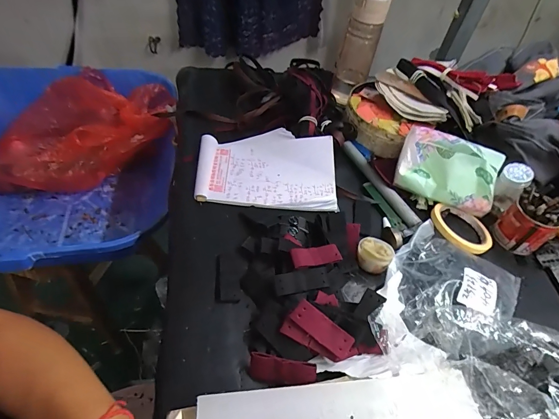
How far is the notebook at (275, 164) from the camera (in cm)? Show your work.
Opposite edges: (197, 162), (335, 173)
True span: about 22.3 cm
Apparent span = sqrt((335 - 197)^2 + (173 - 162)^2) = 138 px
Focal length: about 340 px
Depth = focal length * true span / apparent span = 340 * 22.3 / 138 = 54.9 cm
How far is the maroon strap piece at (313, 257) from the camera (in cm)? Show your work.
Opposite edges: (291, 259), (340, 253)
True span: about 6.2 cm
Apparent span = sqrt((340 - 291)^2 + (259 - 253)^2) = 49 px
Depth = focal length * true span / apparent span = 340 * 6.2 / 49 = 43.0 cm
